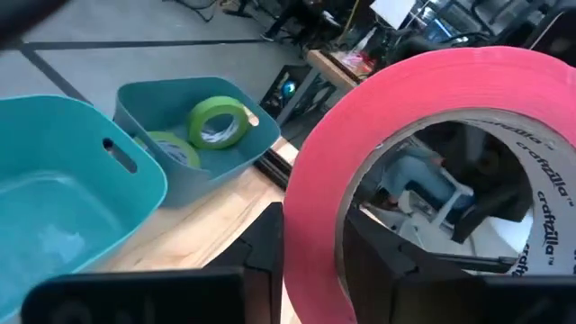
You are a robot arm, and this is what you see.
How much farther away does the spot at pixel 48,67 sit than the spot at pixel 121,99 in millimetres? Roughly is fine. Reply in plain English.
1198 millimetres, approximately.

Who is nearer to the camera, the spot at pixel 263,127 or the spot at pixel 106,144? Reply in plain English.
The spot at pixel 106,144 is closest.

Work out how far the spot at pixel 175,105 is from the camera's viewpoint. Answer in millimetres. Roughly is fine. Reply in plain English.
Maybe 539 millimetres.

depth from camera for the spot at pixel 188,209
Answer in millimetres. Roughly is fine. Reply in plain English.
Its depth is about 479 millimetres.

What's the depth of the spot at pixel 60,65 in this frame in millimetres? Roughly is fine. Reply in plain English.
About 1674 millimetres from the camera.

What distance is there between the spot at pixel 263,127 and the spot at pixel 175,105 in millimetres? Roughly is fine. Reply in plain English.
Approximately 171 millimetres.

